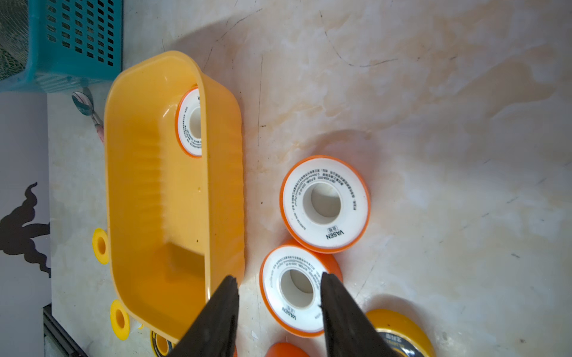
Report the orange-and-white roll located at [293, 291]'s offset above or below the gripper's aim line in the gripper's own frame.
The gripper's vertical error to the orange-and-white roll located at [293, 291], expressed in its own frame, is 8.8 cm down.
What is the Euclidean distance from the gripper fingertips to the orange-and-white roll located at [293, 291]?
The distance separating the orange-and-white roll located at [293, 291] from the fingertips is 10.7 cm.
